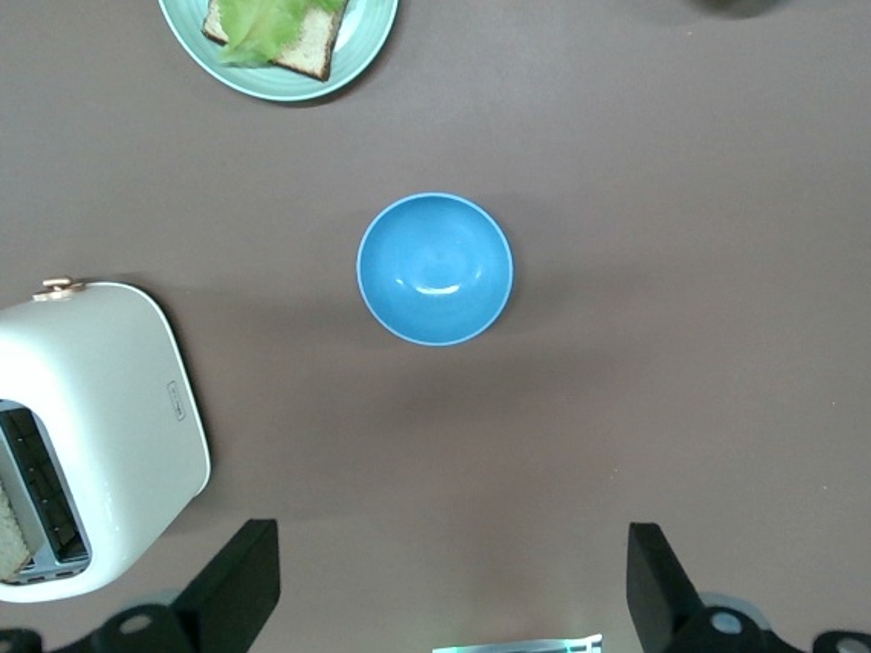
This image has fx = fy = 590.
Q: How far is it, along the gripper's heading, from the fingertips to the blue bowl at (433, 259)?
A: 15.4 inches.
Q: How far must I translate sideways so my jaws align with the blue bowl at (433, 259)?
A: Left: 1.8 inches.
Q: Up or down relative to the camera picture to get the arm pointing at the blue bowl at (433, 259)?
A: Up.
